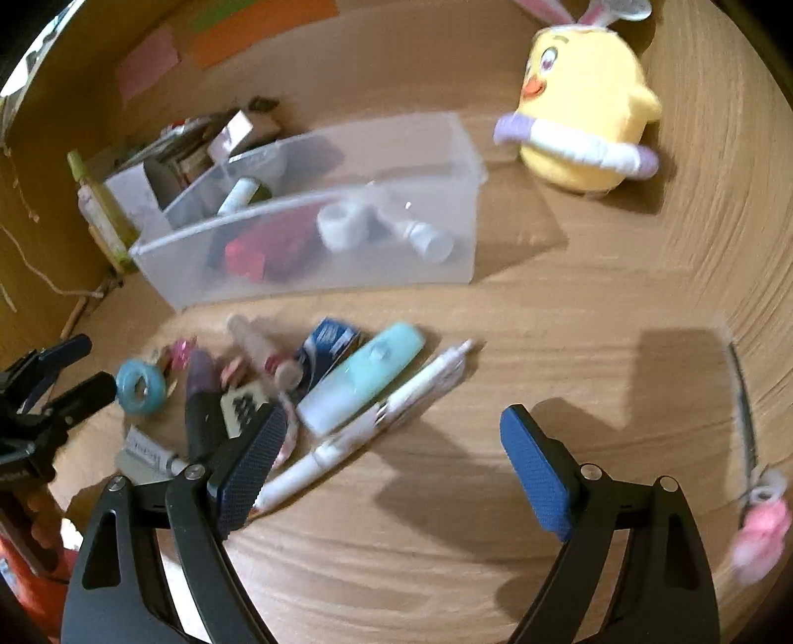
### To set a sponge in the same half of the image as the blue tape roll, should the robot put it in the right or left half?
Left.

### If someone said the yellow bunny-eared chick plush is to the right of the blue tape roll in this photo, would they be wrong?
No.

### If the photo were rotated a quarter turn counterclockwise, would the yellow bunny-eared chick plush end up nearer the top or bottom?
Top.

### If you rotated this photo by 180 degrees, would the blue tape roll be the lower of the two, compared with the yellow bunny-eared chick plush?
No.

